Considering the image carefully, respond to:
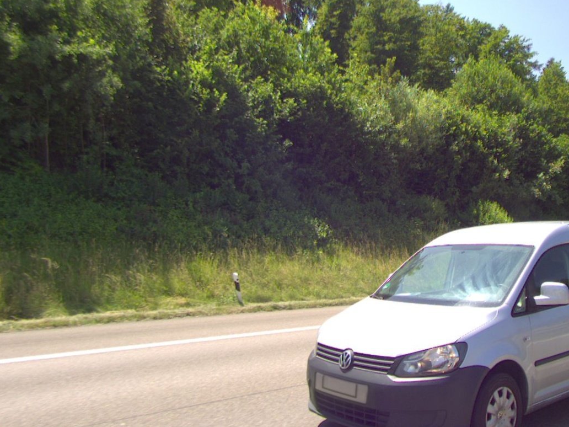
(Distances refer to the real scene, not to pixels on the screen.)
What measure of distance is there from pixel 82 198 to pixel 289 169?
31.9ft

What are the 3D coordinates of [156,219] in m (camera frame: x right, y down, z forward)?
(-4.26, 0.23, 19.10)

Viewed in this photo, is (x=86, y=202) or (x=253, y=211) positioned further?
(x=253, y=211)

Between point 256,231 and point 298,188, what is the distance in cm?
364

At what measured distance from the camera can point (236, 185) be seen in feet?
76.6

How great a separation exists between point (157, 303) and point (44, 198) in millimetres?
5796

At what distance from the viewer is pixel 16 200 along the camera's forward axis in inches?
689

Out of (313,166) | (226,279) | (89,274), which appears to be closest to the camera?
(89,274)

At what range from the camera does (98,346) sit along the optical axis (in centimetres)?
892

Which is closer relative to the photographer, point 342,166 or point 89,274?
point 89,274

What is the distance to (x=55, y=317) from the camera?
41.4 feet

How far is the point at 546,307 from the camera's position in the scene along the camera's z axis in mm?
4309

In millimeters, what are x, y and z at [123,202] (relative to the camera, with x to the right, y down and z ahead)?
(-5342, -329, 19153)

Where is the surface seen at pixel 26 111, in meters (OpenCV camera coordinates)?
(-8.25, -3.11, 18.91)

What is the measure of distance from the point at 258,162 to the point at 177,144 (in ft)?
12.6

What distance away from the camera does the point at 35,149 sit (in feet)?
66.5

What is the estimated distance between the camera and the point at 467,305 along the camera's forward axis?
14.7 ft

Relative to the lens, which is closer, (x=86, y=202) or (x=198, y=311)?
(x=198, y=311)

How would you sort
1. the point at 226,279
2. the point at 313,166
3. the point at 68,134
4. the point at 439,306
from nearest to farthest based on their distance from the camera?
the point at 439,306 < the point at 226,279 < the point at 68,134 < the point at 313,166

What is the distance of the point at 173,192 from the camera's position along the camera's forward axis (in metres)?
21.4

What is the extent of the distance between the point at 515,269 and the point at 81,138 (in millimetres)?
19674

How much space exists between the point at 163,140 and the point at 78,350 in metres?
13.9

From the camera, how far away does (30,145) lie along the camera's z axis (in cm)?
2184
